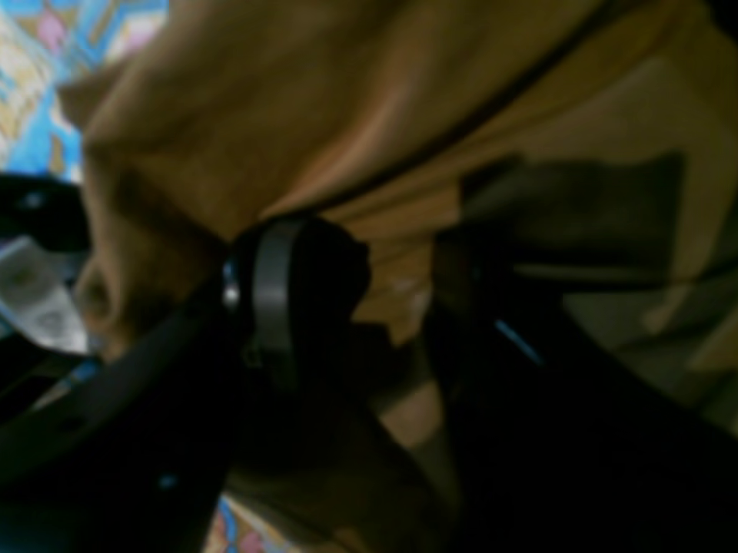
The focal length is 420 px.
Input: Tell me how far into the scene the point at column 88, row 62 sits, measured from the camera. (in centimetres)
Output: 14.3 cm, roughly.
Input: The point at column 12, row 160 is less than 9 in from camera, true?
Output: yes
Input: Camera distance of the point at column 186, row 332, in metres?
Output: 0.077 m.
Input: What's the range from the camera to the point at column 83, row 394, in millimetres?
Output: 61 mm from the camera.
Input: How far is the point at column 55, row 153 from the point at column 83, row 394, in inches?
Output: approx 5.2 in
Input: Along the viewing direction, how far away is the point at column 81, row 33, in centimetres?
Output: The camera is 14.1 cm from the point at column 81, row 33.
